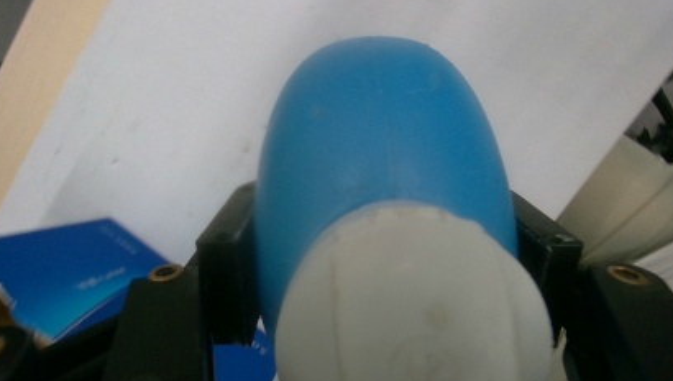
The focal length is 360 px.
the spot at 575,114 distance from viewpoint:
33.6 centimetres.
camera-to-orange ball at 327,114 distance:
Can't see any orange ball.
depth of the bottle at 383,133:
7.7 centimetres.
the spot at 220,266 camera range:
7.8 centimetres.
